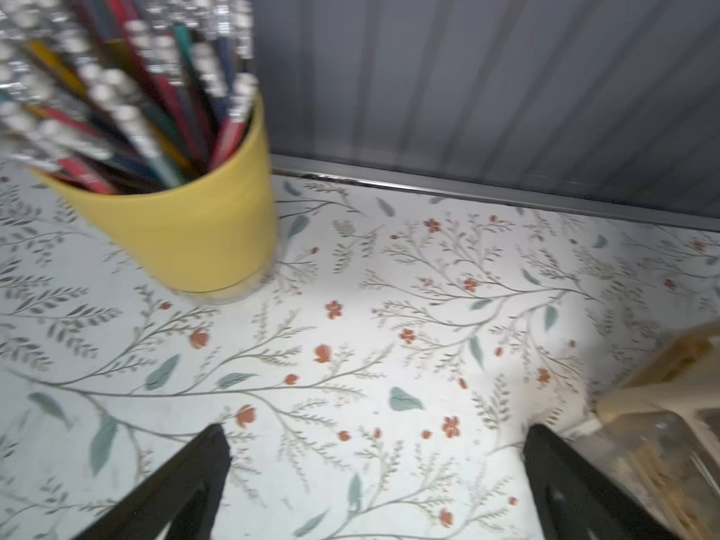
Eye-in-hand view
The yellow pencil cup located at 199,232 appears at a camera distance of 174 mm.
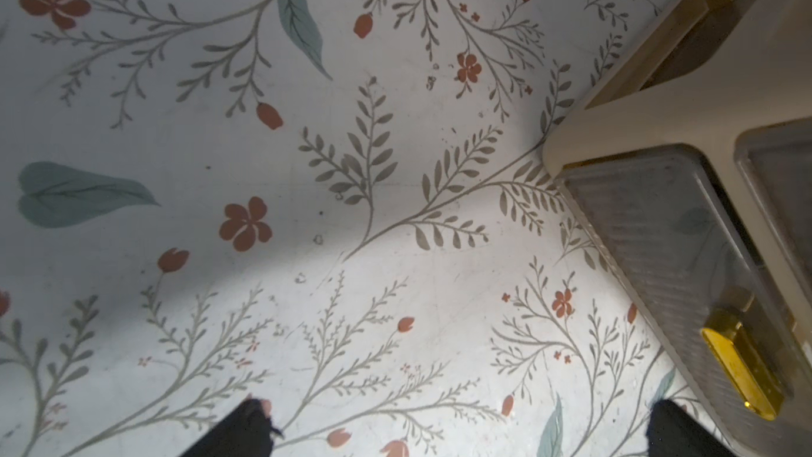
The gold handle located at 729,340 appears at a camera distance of 146 mm.
